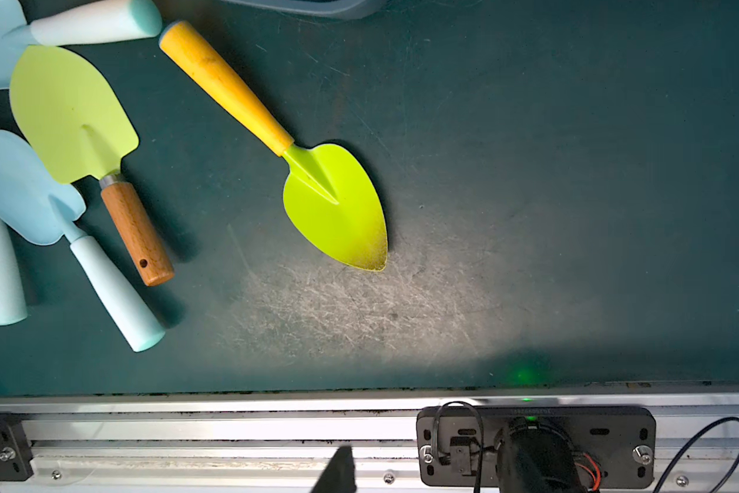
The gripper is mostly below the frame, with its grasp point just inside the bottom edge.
Quick one: is the wooden-handled green shovel located at x=77, y=119 leftward of the tool tip?
[1] No
[2] Yes
Answer:
[2] Yes
Estimate the straight-line distance from the gripper tips to the orange-handled green shovel located at x=332, y=203.
[1] 5.5 inches
[2] 9.7 inches
Answer:
[2] 9.7 inches
How far forward is the wooden-handled green shovel located at x=77, y=119, measured from the fingertips along where the gripper points?
[1] 10.2 inches
[2] 5.3 inches
Answer:
[1] 10.2 inches
